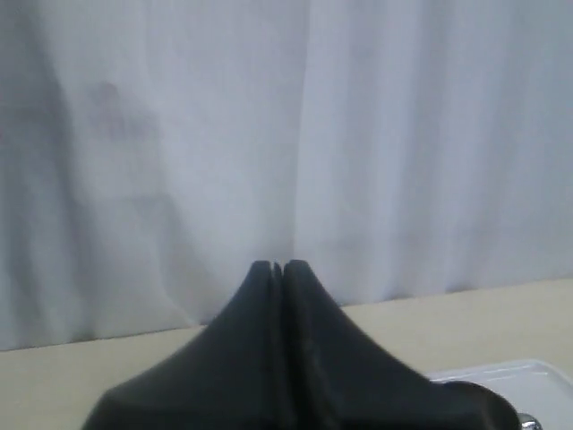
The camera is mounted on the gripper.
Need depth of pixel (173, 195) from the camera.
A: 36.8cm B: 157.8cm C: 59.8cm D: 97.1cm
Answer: C: 59.8cm
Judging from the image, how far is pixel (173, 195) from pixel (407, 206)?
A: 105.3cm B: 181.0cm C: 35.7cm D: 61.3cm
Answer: C: 35.7cm
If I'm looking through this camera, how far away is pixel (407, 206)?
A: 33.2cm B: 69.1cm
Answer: B: 69.1cm
